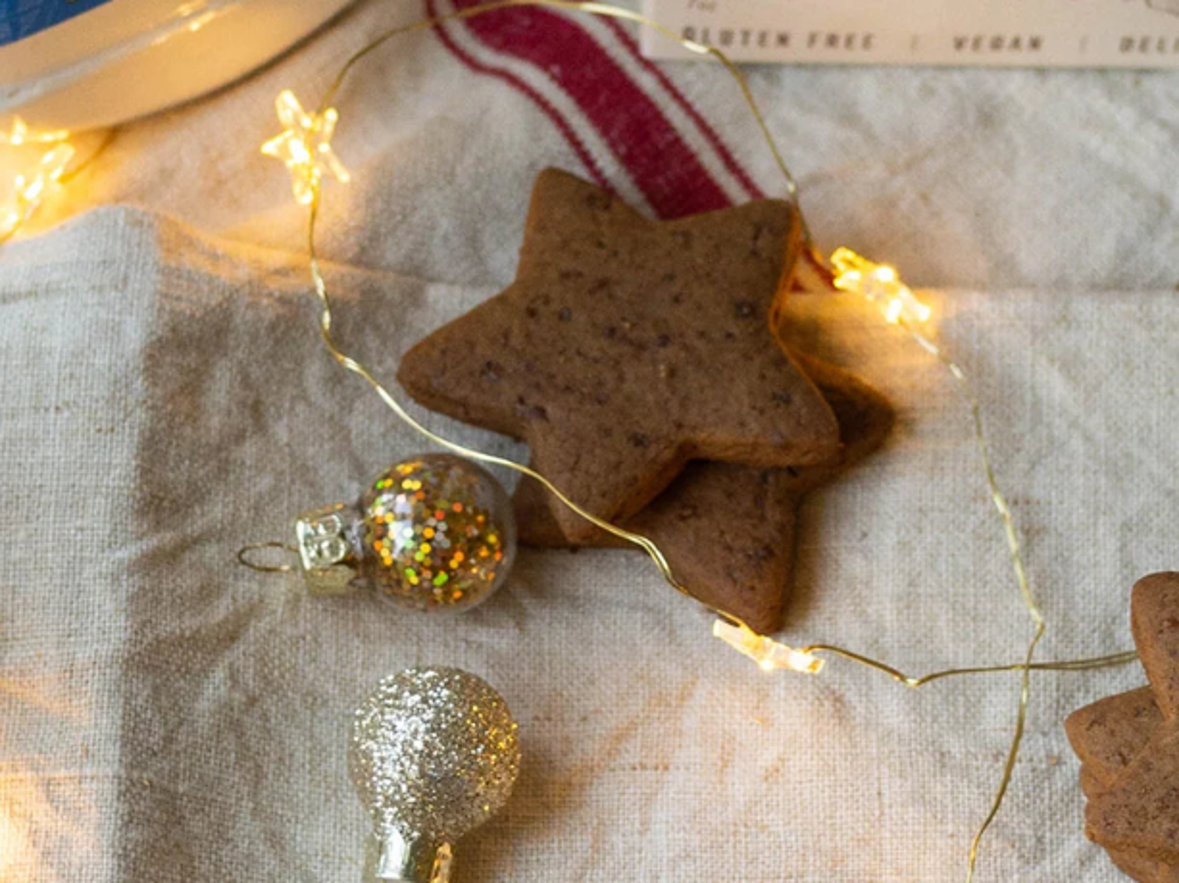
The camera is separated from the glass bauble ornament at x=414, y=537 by 44.7 cm.
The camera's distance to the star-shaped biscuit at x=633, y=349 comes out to 46.0 cm.
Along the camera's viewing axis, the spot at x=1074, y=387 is 48.4 cm out.
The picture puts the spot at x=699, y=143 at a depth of 50.5 cm.
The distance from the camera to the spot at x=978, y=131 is 51.2 cm.
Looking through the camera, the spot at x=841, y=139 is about 50.8 cm away.
